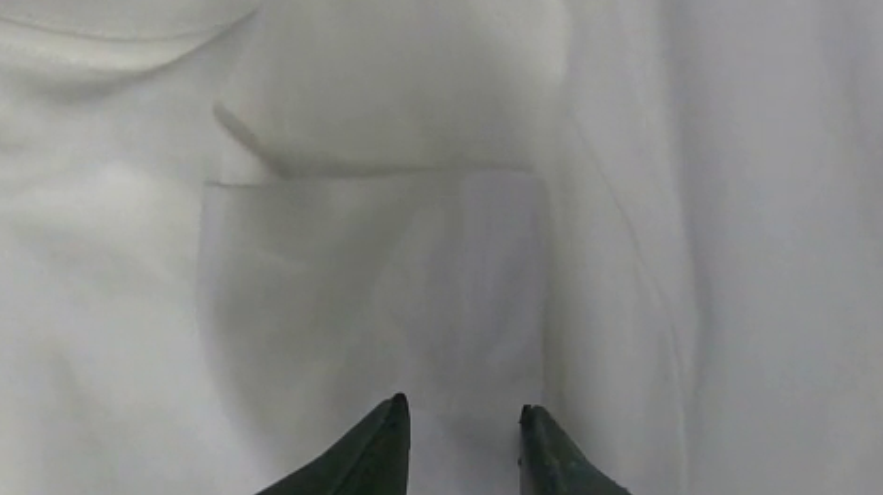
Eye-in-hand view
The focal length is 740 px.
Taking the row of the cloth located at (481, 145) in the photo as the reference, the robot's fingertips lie below it.
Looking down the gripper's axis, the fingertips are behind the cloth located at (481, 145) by 5.6 centimetres.
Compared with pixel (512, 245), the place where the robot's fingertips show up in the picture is lower.
